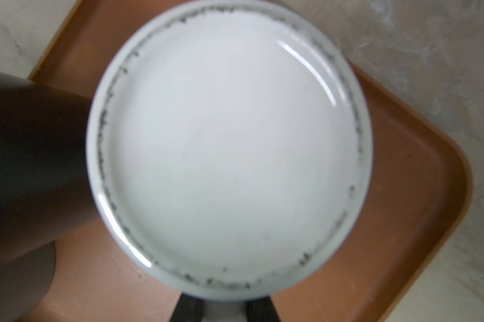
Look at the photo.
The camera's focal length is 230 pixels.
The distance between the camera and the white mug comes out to 6 centimetres.
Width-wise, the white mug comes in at 8 centimetres.
